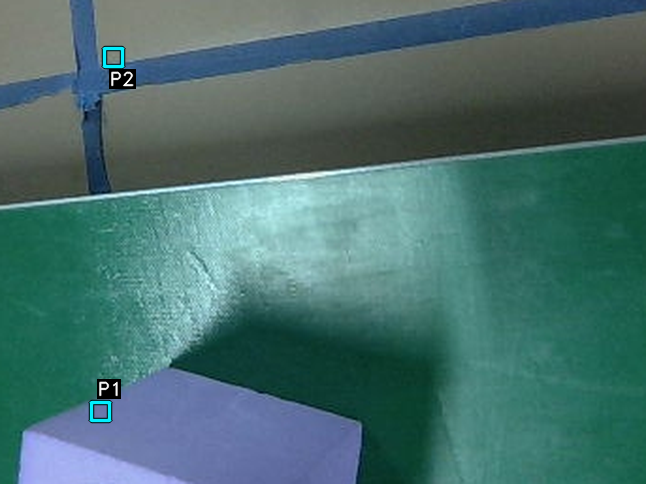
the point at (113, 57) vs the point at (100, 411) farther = point at (113, 57)
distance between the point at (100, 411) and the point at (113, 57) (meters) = 0.153
